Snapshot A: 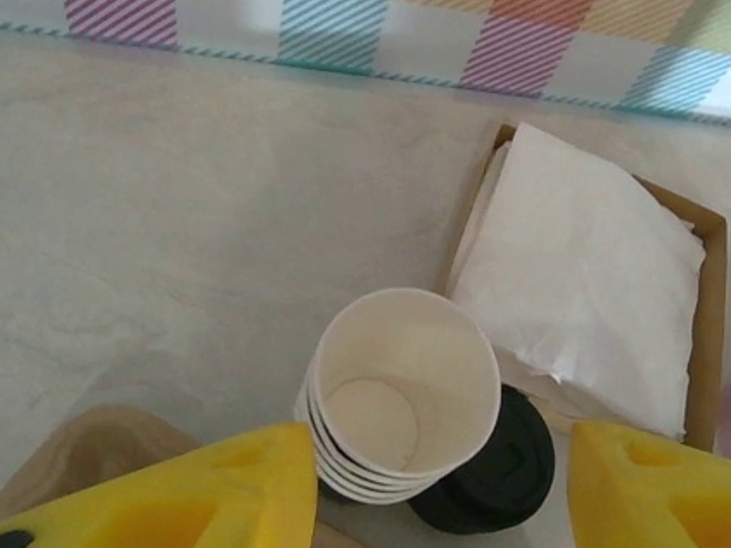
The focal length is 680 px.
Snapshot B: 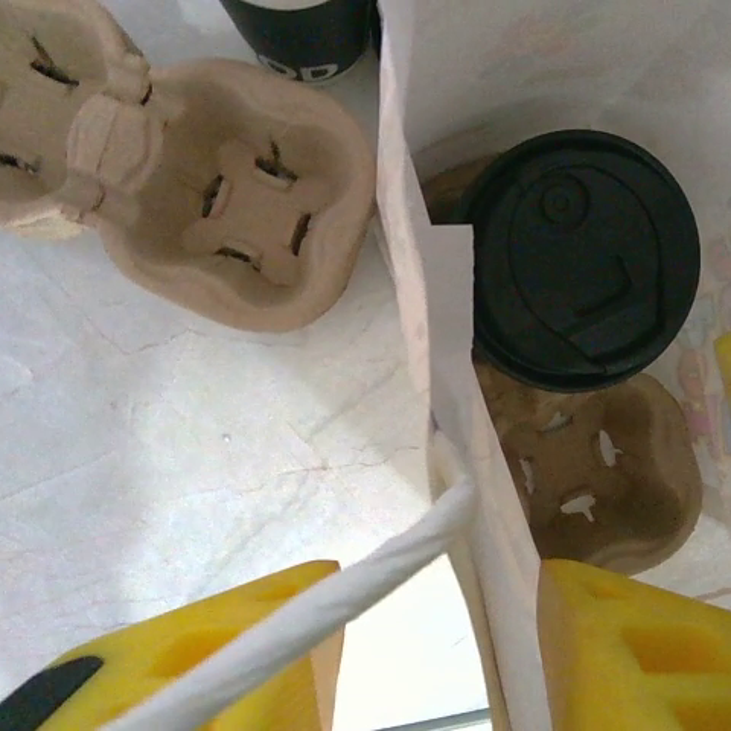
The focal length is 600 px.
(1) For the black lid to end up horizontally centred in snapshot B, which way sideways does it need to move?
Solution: Left
